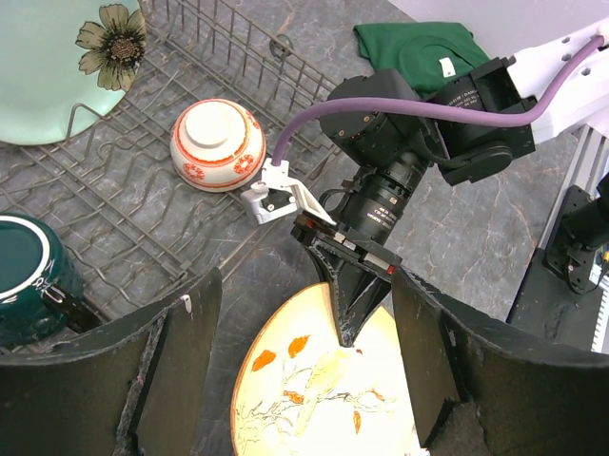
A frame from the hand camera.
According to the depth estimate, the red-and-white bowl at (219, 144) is 39.8 cm from the camera.
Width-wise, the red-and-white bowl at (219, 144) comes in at 10.6 cm.
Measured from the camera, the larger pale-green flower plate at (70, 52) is 37.6 cm away.
